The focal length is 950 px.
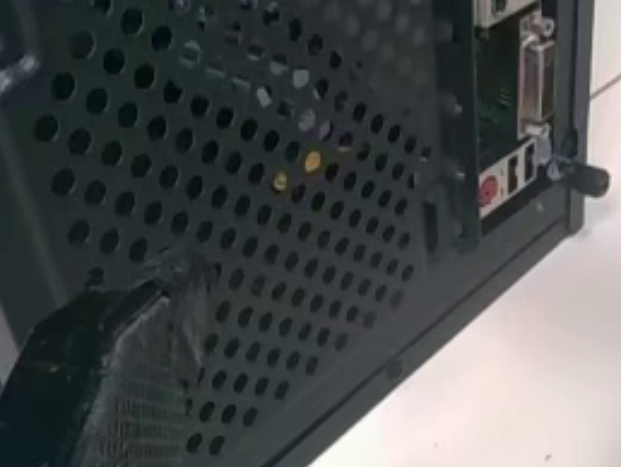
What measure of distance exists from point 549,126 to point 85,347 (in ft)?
0.73

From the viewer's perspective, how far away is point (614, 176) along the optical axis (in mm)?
332

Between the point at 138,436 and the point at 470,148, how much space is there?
7.13 inches

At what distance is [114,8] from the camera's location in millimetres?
159

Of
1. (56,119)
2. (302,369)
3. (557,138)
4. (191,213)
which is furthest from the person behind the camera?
(557,138)

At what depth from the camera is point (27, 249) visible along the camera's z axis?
16.3 centimetres

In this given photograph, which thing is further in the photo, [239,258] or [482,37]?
[482,37]

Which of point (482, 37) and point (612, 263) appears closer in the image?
point (482, 37)

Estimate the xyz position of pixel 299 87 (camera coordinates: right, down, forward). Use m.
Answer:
(-0.002, -0.030, 0.196)

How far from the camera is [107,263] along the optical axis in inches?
6.90

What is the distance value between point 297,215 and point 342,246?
0.02 metres

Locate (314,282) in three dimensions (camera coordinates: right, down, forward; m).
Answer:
(0.001, 0.011, 0.222)

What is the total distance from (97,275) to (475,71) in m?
0.11

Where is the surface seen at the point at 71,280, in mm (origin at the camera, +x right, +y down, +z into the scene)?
(-42, 8, 171)

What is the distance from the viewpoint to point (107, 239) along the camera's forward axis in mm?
175

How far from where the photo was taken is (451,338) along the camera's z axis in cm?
27.7

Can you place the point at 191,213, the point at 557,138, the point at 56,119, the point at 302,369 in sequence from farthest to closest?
1. the point at 557,138
2. the point at 302,369
3. the point at 191,213
4. the point at 56,119

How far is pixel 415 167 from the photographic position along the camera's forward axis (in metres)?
0.23

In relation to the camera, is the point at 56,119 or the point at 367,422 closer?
the point at 56,119

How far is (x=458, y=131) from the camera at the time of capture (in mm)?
244

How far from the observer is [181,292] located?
3.78 inches

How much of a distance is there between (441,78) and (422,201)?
32 mm

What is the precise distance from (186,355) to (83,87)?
0.245 ft
